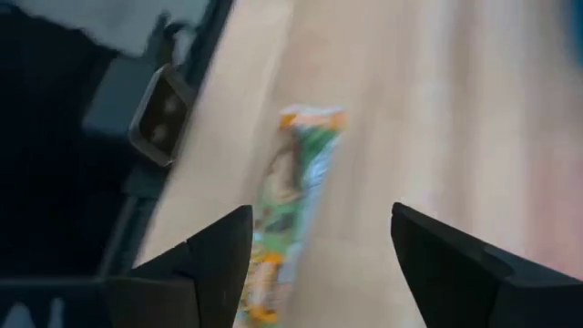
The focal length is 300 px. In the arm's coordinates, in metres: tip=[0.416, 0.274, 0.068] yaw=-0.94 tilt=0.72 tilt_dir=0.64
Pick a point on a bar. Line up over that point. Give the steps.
Bar: at (291, 192)
Where the gripper would land: (311, 238)
Error right in the image ≈ -0.011 m
Error up in the image ≈ 0.019 m
Image right, in the arm's axes = (cos(yaw), sin(yaw)) = (cos(-0.94), sin(-0.94)) = (0.590, -0.808)
Image up, in the arm's axes = (-sin(yaw), cos(yaw)) = (0.808, 0.590)
Move = error right × image right + error up × image up = -0.011 × (0.590, -0.808) + 0.019 × (0.808, 0.590) = (0.009, 0.020) m
Target = tip + move = (0.416, 0.274) + (0.009, 0.020) = (0.425, 0.294) m
Length of the move = √(0.009² + 0.020²) = 0.022 m
Lined up before moving (within 0.02 m)? 0.022 ≥ 0.02, so no
